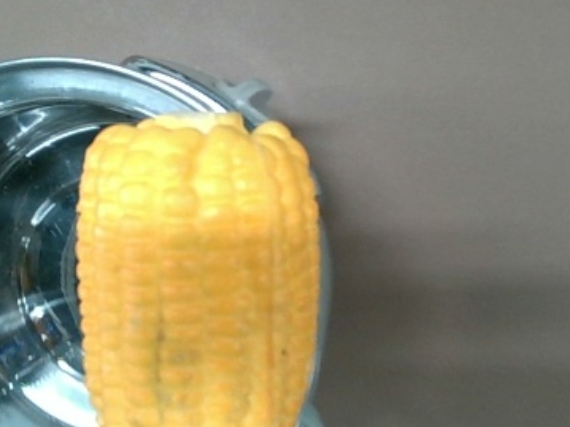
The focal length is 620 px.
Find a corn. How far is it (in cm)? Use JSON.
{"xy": [199, 248], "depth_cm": 11.4}
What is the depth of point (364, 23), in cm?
38.3
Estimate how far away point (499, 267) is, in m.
0.388
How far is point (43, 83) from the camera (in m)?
0.272
